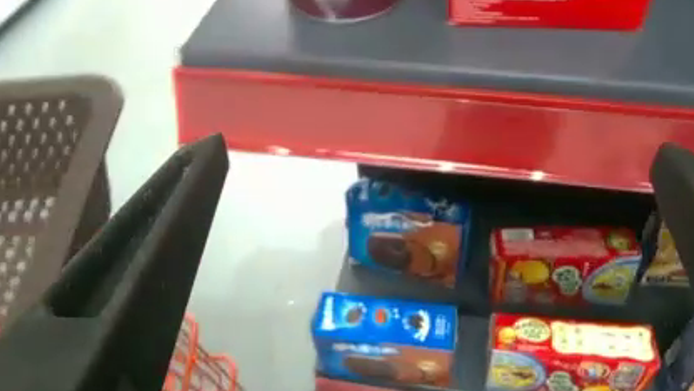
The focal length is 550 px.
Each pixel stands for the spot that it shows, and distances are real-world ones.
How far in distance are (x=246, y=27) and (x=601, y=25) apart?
0.178 metres

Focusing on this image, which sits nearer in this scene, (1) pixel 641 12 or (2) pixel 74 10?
(1) pixel 641 12

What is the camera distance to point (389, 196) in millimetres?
615

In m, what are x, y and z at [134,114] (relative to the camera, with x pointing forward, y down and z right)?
(1.765, -0.254, -0.660)

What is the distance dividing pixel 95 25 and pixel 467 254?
1.975 m

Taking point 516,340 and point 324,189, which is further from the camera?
point 324,189

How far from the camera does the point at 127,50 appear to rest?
2.017 m

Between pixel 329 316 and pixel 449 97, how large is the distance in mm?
334

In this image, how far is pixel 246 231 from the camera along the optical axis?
4.482 ft

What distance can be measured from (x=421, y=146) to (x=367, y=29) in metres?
0.066

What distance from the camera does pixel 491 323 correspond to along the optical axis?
0.514m

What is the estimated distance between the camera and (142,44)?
2.029 metres

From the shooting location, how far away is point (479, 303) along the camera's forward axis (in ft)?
2.020

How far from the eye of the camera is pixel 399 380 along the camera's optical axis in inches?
21.72

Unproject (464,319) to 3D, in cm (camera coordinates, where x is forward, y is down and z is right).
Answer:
(59.3, 13.7, 13.0)

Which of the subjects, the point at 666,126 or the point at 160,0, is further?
the point at 160,0

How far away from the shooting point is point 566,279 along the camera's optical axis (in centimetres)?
56.4

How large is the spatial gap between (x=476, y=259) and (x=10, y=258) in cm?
46.4

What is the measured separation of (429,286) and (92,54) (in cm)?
181.5

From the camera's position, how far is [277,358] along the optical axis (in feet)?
3.822

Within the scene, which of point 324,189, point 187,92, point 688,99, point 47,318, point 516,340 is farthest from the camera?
point 324,189

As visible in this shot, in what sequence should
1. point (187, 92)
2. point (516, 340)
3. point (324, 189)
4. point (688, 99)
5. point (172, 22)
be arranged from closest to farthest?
point (688, 99), point (187, 92), point (516, 340), point (324, 189), point (172, 22)

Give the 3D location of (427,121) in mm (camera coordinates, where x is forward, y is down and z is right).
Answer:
(254, -35, 39)
